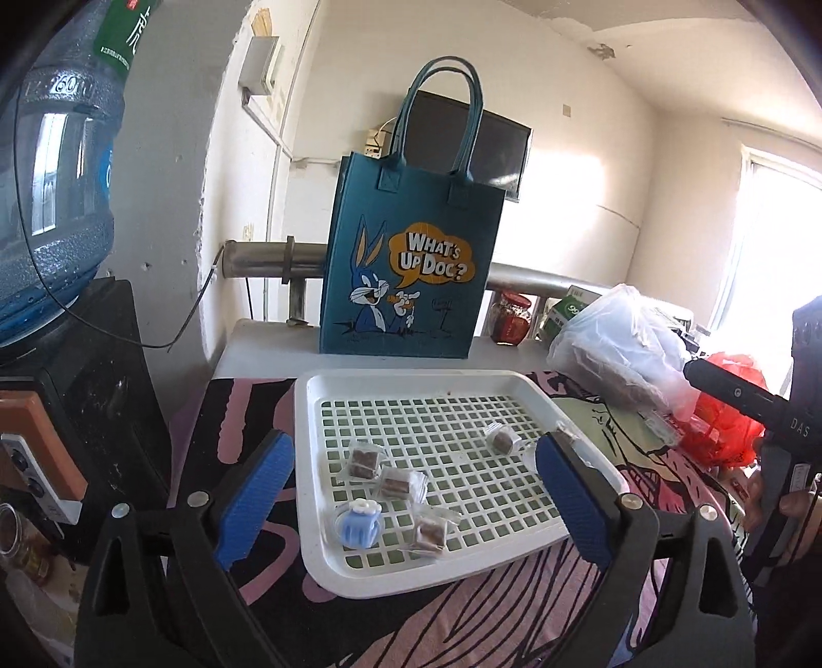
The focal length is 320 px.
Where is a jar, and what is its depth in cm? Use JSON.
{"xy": [512, 312], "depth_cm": 61.3}
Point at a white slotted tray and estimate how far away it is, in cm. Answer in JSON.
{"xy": [426, 418], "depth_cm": 35.9}
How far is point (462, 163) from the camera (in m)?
0.42
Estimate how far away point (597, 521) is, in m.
0.06
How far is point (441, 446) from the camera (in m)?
0.32
